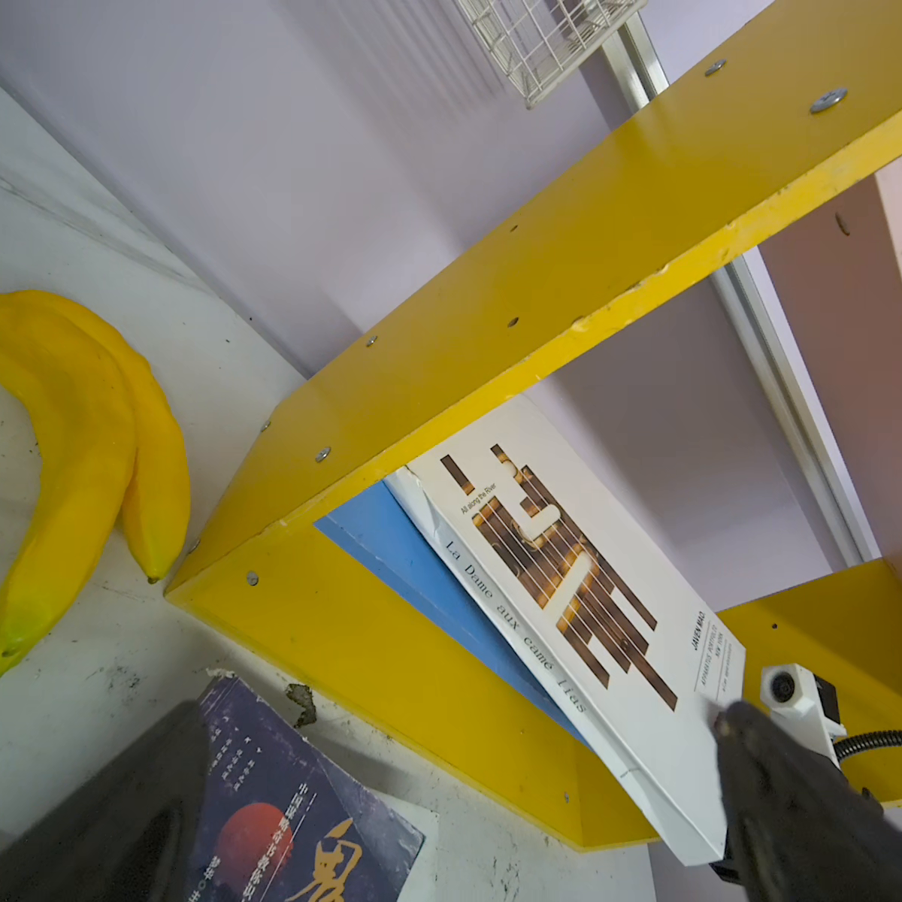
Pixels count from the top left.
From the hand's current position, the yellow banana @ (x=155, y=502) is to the left.
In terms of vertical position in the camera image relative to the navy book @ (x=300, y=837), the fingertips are further up.
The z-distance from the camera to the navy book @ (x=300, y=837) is 26.7 centimeters.
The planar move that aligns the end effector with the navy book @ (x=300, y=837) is 9.0 centimeters left and 20.6 centimeters down.
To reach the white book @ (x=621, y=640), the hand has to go right.
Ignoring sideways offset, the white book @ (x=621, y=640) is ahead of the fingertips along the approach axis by 18.7 centimeters.
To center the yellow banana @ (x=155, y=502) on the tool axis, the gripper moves 18.0 centimeters left and 7.0 centimeters down.
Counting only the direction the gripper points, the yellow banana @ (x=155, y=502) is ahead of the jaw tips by 18.2 centimeters.
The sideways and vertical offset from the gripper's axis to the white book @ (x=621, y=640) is 10.1 centimeters right and 17.7 centimeters down.
